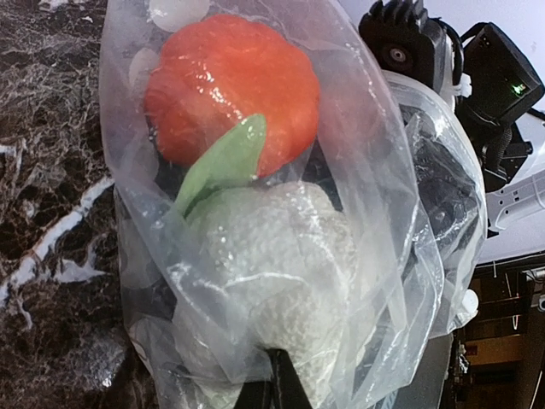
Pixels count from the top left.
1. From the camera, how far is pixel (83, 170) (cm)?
Approximately 10.0 cm
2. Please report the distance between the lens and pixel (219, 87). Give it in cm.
Approximately 10.0 cm
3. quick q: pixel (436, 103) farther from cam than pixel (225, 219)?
Yes
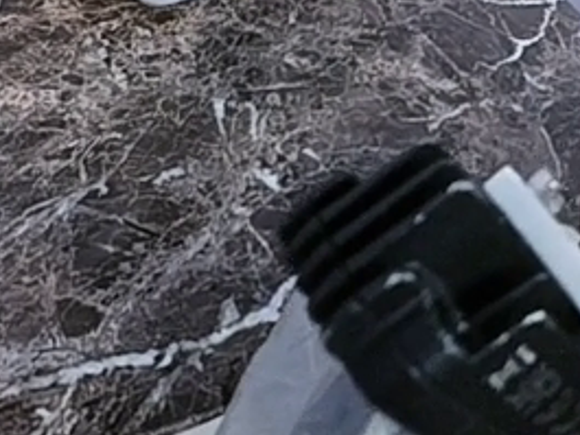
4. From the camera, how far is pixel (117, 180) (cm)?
Approximately 30.7 cm
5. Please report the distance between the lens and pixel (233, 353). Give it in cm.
Approximately 27.9 cm
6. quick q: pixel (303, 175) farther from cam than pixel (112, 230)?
Yes
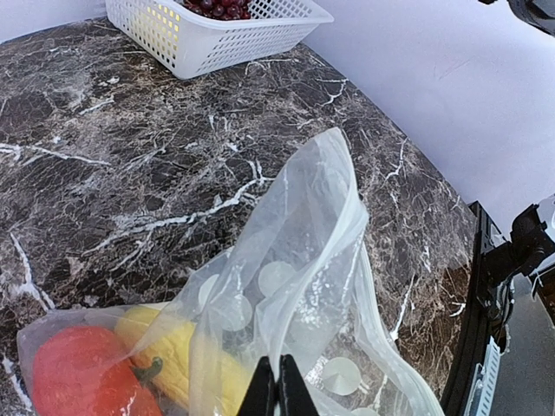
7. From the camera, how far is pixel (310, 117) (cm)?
Approximately 41.7 cm
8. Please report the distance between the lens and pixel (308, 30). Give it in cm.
Approximately 44.7 cm
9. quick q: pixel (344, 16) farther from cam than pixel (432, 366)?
Yes
